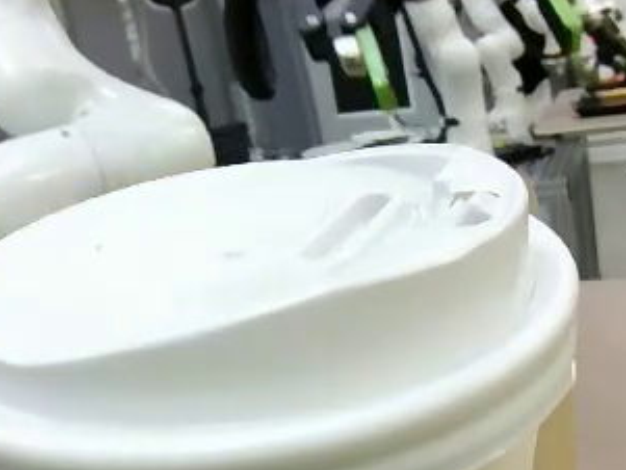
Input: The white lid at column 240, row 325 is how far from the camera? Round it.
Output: Approx. 6 cm.
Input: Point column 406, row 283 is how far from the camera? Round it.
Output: Approx. 7 cm.
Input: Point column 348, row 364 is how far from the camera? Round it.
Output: Approx. 7 cm.
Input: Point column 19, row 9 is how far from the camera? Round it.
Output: Approx. 71 cm.
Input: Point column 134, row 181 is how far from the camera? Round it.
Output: Approx. 67 cm.
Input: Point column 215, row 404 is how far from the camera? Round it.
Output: Approx. 6 cm.
